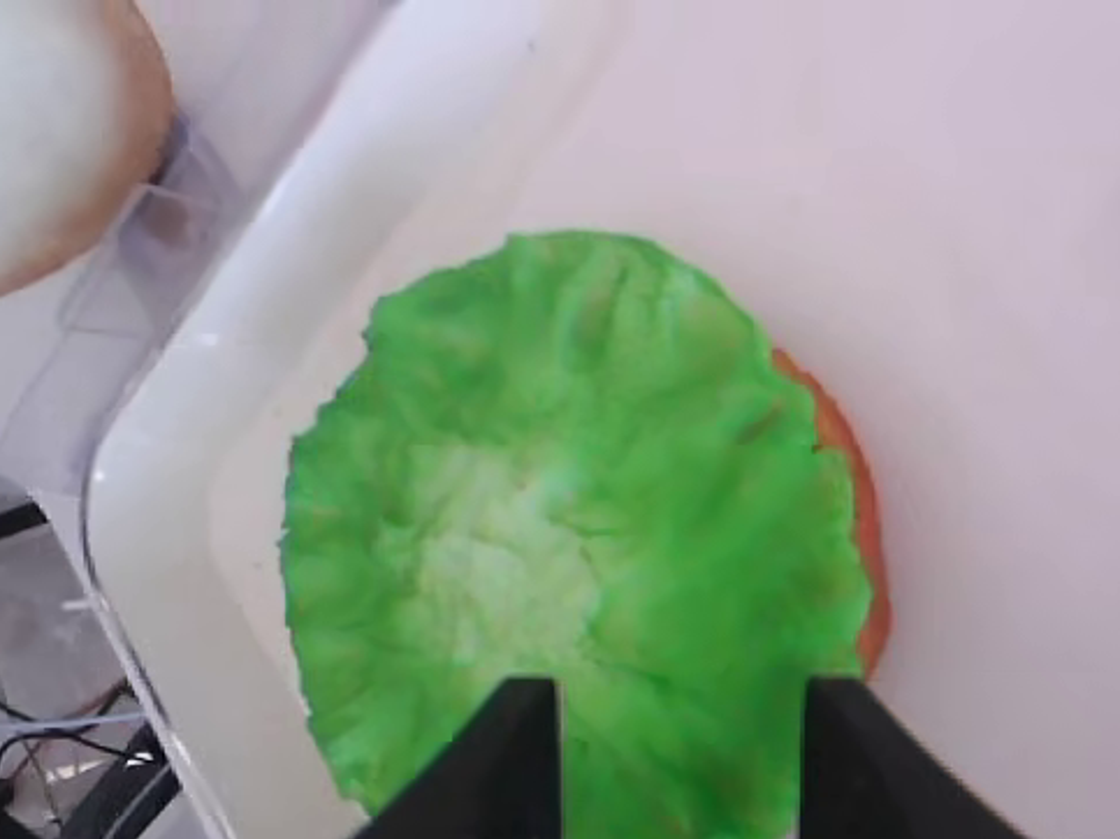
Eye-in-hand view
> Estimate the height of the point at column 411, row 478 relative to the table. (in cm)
It's 5.8 centimetres up.
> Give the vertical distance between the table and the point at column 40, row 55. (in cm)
It's 3.9 centimetres up.
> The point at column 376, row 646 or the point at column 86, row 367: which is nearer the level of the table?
It's the point at column 86, row 367.
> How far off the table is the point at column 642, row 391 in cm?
Its height is 5.3 centimetres.
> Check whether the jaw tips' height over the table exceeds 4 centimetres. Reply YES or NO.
YES.
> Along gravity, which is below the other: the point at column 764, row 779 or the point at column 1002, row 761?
It's the point at column 1002, row 761.
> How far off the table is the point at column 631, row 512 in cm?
It's 5.4 centimetres up.
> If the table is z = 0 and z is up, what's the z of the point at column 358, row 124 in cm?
Its height is 1.6 centimetres.
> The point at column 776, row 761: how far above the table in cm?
Its height is 4.5 centimetres.
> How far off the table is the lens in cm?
The camera is at 18.3 centimetres.
